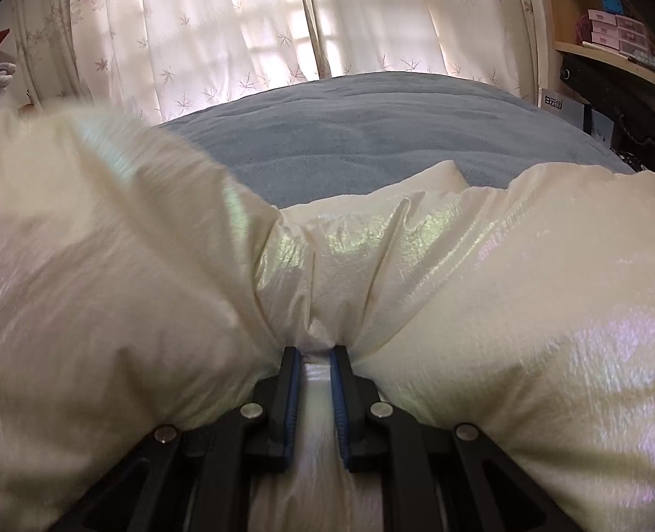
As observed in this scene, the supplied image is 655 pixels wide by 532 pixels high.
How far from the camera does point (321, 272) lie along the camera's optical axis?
0.124 m

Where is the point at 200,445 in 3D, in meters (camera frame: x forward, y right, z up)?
(0.058, -0.032, -0.046)

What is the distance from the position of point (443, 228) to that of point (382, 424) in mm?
87

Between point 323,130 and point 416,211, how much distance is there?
282 mm

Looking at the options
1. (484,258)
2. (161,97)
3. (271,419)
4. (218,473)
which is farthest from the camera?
(161,97)

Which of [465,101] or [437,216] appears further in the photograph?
[465,101]

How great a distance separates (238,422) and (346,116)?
43.7 cm

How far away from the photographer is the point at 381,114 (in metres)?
0.391

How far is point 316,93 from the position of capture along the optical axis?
60.0cm

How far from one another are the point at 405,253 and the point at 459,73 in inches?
42.66

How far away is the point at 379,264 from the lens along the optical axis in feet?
0.398

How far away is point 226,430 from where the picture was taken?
6.1cm

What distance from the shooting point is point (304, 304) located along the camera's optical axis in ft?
0.393

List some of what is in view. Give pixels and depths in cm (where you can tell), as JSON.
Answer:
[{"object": "blue-grey quilted cover", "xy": [382, 118], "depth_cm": 37.7}, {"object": "pearly sheen", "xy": [519, 288]}]

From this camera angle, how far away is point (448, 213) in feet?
0.401

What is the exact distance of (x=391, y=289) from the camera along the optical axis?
11.7 cm

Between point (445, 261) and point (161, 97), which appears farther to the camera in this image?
point (161, 97)

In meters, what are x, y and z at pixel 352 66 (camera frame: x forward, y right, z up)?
(0.840, 0.097, 0.719)
